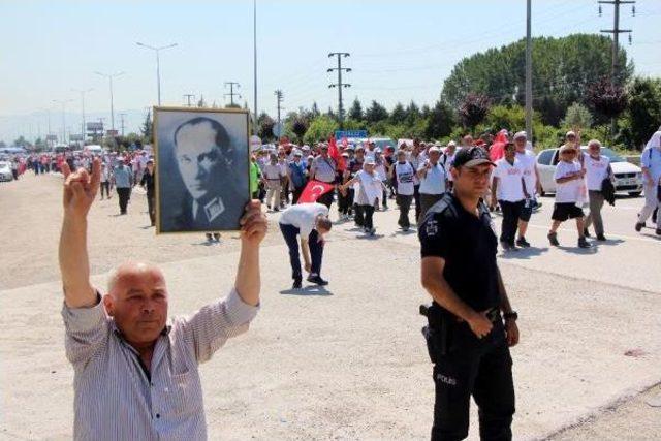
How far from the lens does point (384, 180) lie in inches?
888

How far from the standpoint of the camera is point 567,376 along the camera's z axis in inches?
248

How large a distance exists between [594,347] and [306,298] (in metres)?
3.76

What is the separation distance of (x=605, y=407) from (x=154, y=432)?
3889 millimetres

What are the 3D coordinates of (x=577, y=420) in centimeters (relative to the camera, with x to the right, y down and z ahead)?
(171, 138, 535)

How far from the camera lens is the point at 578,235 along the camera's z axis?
1320 centimetres

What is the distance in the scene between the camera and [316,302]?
9.48 metres

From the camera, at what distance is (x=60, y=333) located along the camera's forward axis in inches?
322

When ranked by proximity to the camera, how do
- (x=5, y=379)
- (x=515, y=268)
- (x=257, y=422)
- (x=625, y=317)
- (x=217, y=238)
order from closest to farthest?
(x=257, y=422) < (x=5, y=379) < (x=625, y=317) < (x=515, y=268) < (x=217, y=238)

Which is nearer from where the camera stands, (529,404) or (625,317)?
(529,404)

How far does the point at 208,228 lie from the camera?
10.2ft

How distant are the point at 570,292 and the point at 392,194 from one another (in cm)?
1594

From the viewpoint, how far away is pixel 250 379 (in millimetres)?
6375

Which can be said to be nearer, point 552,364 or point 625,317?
point 552,364

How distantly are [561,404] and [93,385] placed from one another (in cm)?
392

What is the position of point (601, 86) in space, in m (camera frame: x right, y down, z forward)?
(12.27, -6.08, 35.09)

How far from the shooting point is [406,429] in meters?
5.25

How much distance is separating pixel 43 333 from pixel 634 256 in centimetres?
856

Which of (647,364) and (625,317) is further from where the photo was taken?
(625,317)

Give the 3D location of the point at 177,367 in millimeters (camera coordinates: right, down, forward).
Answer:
(-574, 549, 2902)

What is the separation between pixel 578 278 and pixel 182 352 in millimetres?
8426

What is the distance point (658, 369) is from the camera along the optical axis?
6422 mm

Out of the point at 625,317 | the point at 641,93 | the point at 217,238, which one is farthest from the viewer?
the point at 641,93
